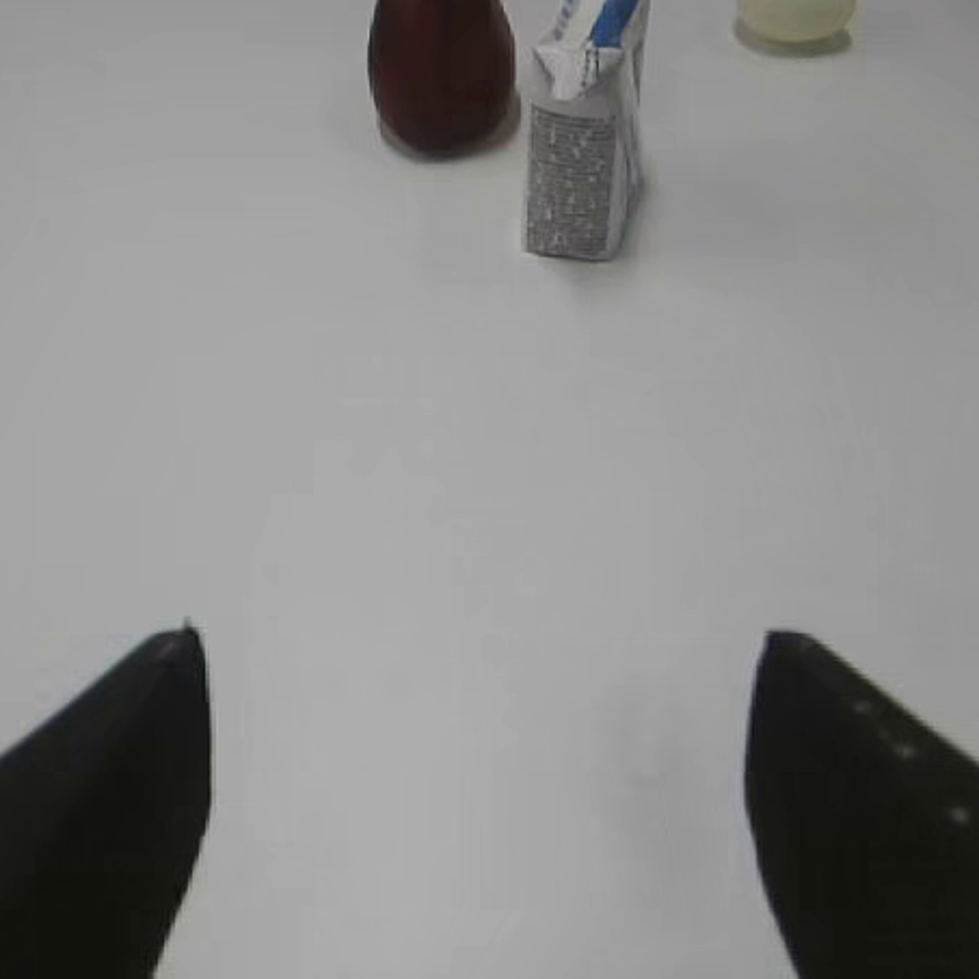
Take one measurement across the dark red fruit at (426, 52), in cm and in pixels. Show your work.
True size ≈ 6.7 cm
Edges: (368, 52), (515, 52)
Size in the image = 515 − 368 = 147 px
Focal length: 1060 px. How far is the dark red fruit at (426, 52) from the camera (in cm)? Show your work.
Depth = focal length × true size ÷ size in the image = 1060 × 6.7 ÷ 147 = 48.3 cm
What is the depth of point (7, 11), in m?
0.579
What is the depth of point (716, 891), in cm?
29.6
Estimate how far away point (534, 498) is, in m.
0.377
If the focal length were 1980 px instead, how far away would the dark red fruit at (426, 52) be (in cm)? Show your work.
Depth = focal length × true size ÷ size in the image = 1980 × 6.7 ÷ 147 = 90.2 cm
